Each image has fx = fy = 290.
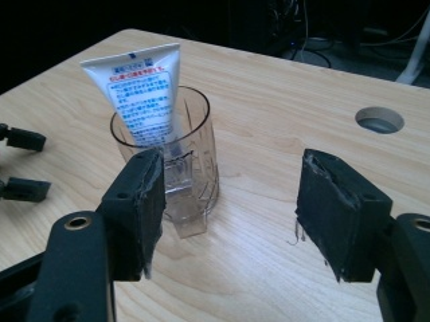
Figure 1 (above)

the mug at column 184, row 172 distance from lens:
198 millimetres
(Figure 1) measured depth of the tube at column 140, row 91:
189 millimetres
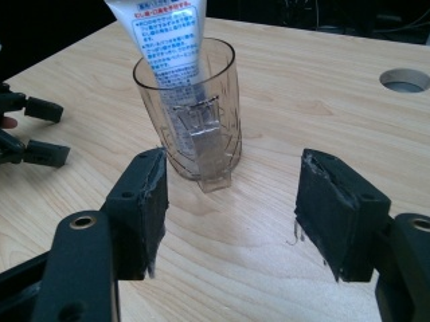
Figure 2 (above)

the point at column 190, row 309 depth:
190 millimetres
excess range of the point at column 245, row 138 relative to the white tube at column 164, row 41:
109 millimetres
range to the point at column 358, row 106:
302 millimetres
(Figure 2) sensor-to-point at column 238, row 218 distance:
232 millimetres
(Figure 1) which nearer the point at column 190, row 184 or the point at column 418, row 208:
The point at column 190, row 184
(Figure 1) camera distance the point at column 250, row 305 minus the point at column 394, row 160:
-77 millimetres
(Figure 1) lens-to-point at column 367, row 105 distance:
353 millimetres
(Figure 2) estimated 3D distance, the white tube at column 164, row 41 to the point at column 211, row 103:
50 millimetres
